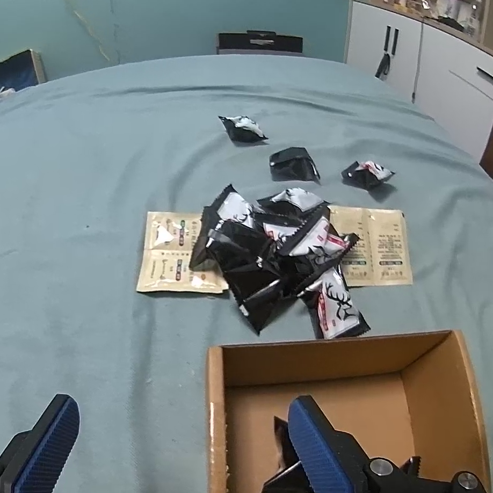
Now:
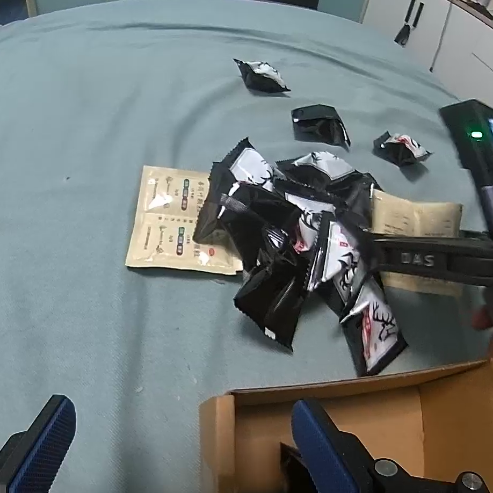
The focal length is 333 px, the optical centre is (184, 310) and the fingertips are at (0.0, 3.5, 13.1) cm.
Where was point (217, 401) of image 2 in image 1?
[209, 355]
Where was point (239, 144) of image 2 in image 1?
[225, 190]
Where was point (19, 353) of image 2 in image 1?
[54, 361]
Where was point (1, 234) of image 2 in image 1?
[36, 272]
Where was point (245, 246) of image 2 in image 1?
[229, 269]
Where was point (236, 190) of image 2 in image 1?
[221, 225]
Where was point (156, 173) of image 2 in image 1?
[158, 217]
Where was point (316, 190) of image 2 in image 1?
[288, 218]
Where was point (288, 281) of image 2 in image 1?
[264, 285]
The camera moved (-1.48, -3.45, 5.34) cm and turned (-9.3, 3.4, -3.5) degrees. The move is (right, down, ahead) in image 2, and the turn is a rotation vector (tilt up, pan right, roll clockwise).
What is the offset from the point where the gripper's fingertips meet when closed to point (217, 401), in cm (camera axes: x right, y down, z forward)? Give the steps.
Same point in image 1: (209, 355)
Lens distortion: small
With the camera's turn undone = (209, 355) rotated by (9.3, -3.4, 3.5) degrees = (188, 301)
Shift in y = 301 - 401 = -100 px
Pixels from centre = 301 - 310 = -9 px
Depth = (focal length * move down - pixels from centre * move ahead) / shift = (333 * (-3.45) - (-9) * 5.34) / (-100) = (-1148.85 - (-48.06)) / (-100) = -1100.79 / (-100) = 11.0 cm
Right of the camera = (x - centre x) * depth / focal length = (217 - 184) * 11.0 / 333 = 1.1 cm
Down from the camera = (y - centre y) * depth / focal length = (401 - 310) * 11.0 / 333 = 3.0 cm
Offset = (right, down, depth) - fingertips = (1.1, 3.0, 11.0) - (0.0, 3.5, 13.1) = (1.1, -0.5, -2.1) cm
Between the fingers? yes
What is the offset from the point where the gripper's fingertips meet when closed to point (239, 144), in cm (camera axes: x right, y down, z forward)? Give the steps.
Same point in image 1: (225, 190)
Lens distortion: too large to triangulate
Estimated depth ≈ 23.2 cm
Right of the camera ≈ 4.3 cm
Down from the camera ≈ -12.8 cm
Offset = (right, down, depth) - fingertips = (4.3, -12.8, 23.2) - (0.0, 3.5, 13.1) = (4.3, -16.3, 10.1) cm
Between the fingers? no
